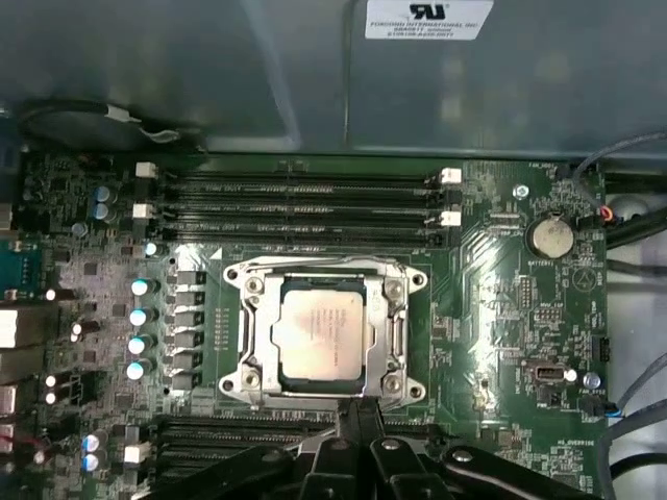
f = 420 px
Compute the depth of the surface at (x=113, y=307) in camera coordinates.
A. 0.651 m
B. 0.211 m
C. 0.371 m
B.

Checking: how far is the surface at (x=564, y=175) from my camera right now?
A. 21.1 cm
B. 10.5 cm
A.

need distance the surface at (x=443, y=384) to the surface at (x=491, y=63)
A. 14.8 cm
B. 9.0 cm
A.

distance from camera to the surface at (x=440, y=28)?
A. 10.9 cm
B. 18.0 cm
A.

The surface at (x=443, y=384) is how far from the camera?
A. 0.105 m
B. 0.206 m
B.

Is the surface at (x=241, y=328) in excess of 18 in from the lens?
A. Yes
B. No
B.

